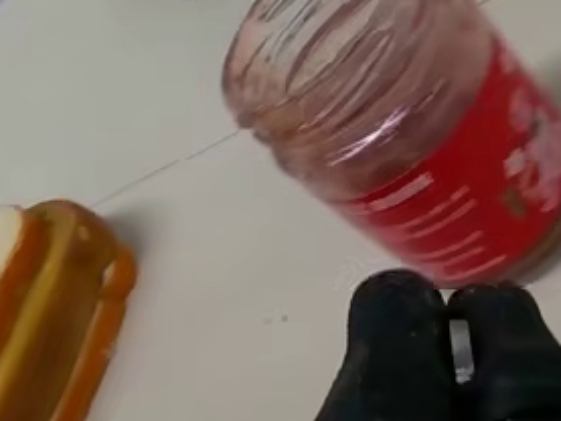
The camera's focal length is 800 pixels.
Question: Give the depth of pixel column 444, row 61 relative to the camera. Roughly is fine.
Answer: 159 mm

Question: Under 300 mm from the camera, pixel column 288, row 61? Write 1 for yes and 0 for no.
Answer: 1

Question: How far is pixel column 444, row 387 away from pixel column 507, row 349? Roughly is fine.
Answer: 9 mm

